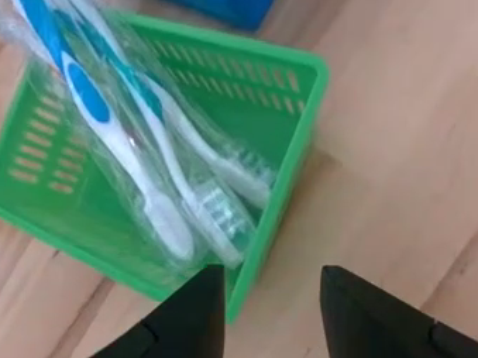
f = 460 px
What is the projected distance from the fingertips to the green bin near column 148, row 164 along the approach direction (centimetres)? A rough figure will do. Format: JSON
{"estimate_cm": 10}
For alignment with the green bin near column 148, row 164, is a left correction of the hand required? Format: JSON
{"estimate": true}
